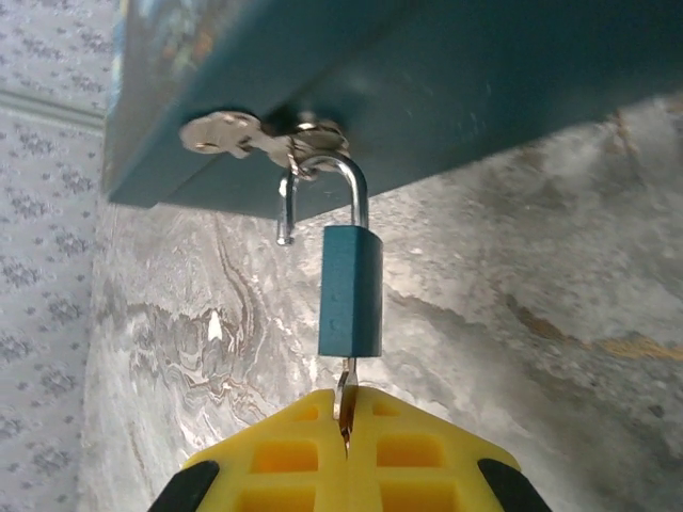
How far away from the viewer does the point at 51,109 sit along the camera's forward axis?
2.384 ft

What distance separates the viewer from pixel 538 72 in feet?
0.24

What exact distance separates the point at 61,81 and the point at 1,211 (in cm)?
23.5

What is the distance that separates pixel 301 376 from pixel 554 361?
10.4cm

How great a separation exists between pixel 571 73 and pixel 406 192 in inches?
2.50

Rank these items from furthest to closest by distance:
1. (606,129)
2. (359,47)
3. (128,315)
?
1. (128,315)
2. (606,129)
3. (359,47)

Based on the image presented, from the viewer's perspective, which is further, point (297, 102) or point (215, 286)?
point (215, 286)

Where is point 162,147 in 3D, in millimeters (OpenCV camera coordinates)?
(-40, -24, 93)

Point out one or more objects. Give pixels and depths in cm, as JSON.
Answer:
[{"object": "swirl-painted box", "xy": [512, 75], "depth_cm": 7.4}, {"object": "thin silvery key", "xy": [342, 394], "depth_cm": 8.2}, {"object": "small teal-blue padlock", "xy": [351, 291], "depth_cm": 7.7}]

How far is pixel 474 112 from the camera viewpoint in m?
0.09

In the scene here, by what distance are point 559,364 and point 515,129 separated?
0.05 metres

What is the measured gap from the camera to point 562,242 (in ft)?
0.30

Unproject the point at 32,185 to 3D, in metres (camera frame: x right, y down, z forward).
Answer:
(-0.529, -0.122, 0.702)

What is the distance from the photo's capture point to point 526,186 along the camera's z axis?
10.0 centimetres

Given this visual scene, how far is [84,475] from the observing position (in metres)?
0.56

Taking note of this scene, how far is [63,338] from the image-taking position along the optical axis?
679mm

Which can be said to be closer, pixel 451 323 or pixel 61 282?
pixel 451 323

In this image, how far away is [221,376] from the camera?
0.23 metres
